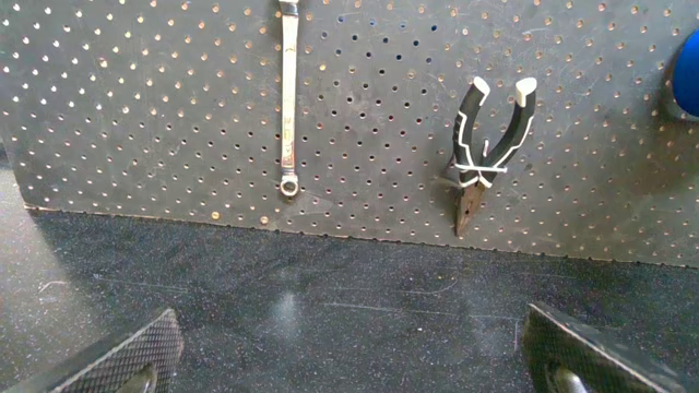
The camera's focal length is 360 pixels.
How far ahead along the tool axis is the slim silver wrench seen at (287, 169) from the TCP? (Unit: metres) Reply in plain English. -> Depth-wise, along the approach, the slim silver wrench seen at (287, 169) lies in front of the fingers by 0.244 m.
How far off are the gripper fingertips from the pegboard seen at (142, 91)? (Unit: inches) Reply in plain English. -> The gap between the jaw tips and the pegboard seen at (142, 91) is about 12.5 in.
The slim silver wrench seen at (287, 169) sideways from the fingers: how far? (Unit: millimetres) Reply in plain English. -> To line the gripper up with the slim silver wrench seen at (287, 169), it needs to move 68 mm left.
